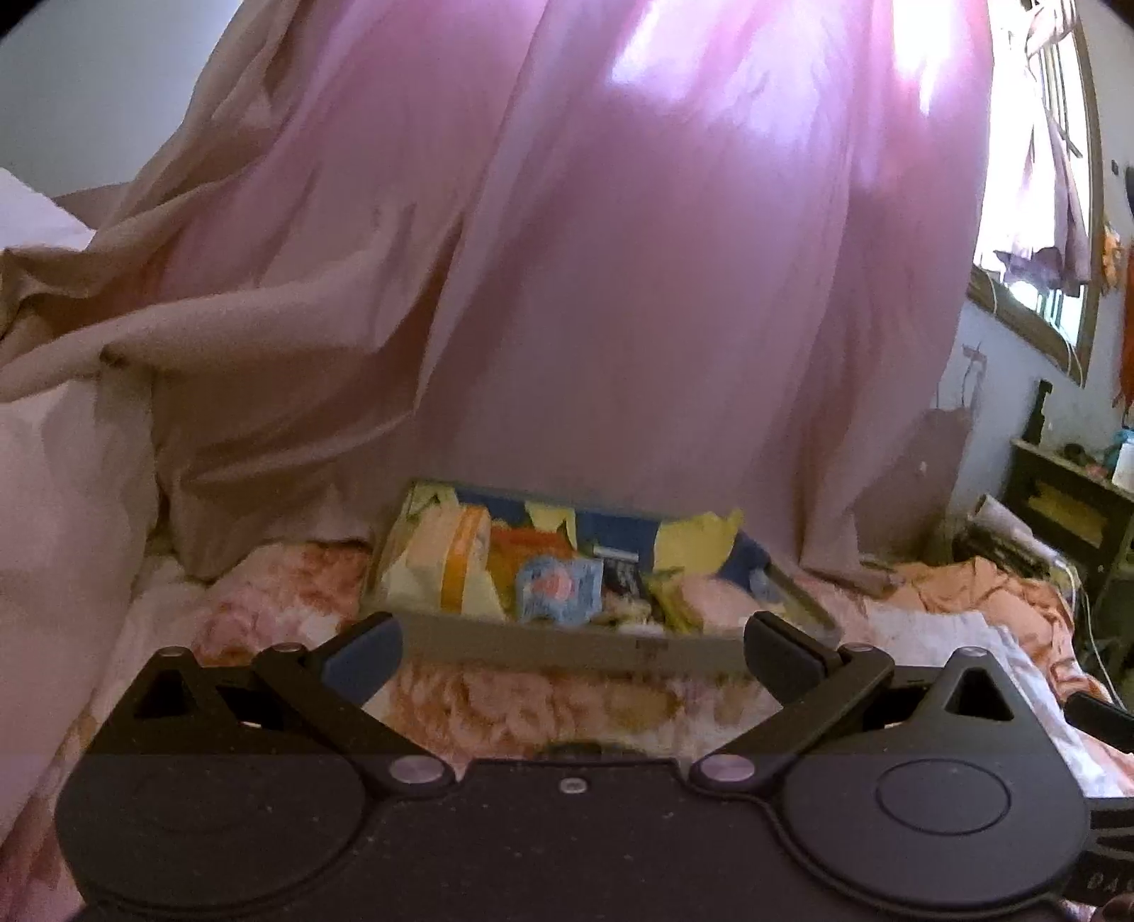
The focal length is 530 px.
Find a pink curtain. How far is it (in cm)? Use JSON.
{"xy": [638, 283], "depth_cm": 54.7}
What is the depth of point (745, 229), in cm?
52.6
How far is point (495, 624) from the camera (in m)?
0.301
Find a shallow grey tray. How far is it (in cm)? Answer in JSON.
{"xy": [567, 642], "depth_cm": 31.3}
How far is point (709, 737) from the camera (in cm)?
36.0
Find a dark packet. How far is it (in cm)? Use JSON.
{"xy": [624, 575], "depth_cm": 45.1}
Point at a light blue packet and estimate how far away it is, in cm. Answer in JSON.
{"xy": [557, 589], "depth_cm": 36.7}
